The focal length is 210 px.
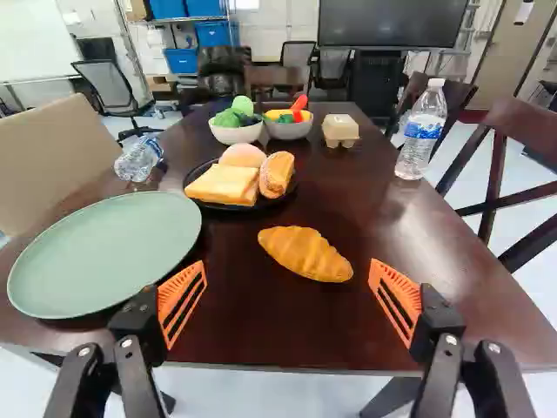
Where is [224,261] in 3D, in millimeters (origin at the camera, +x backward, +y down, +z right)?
(-304, 64, -91)

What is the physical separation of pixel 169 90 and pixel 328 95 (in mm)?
2566

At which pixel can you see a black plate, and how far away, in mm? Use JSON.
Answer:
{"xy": [236, 205], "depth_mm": 384}

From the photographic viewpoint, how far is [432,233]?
341 mm

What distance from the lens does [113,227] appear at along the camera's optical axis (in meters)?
0.352

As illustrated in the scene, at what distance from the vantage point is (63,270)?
0.283 metres

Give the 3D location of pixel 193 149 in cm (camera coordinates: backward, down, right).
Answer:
(-62.8, -20.6, -28.2)

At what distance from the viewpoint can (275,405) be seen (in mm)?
702

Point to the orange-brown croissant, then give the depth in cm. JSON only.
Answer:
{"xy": [305, 253], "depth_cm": 26.4}

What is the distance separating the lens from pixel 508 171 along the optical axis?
201.7cm

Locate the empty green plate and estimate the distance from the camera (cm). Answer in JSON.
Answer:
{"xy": [105, 252], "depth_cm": 31.1}

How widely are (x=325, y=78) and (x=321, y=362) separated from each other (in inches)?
151.13

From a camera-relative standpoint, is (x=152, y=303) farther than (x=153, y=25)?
No

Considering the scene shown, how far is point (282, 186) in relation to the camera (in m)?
0.389

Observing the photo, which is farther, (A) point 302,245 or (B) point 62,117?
(B) point 62,117

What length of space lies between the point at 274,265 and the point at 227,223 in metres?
0.127

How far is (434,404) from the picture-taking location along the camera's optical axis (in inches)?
3.12

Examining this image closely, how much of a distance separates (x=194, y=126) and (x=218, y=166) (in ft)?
1.491

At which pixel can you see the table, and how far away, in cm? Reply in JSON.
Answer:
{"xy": [365, 209], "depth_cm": 39.5}

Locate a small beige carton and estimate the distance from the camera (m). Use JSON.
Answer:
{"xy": [340, 131], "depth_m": 0.591}

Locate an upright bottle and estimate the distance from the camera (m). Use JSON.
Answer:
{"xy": [422, 131], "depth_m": 0.410}

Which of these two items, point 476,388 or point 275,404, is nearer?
point 476,388

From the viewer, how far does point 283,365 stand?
204mm
